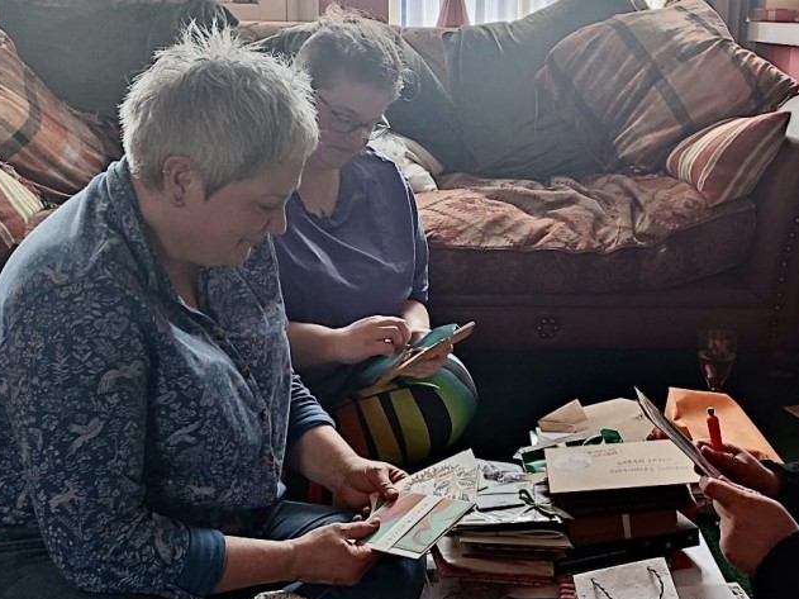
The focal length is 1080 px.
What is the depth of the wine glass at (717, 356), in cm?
256.8
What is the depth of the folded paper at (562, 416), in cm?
227.3
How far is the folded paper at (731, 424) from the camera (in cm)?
250.6
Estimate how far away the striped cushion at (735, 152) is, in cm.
280.5
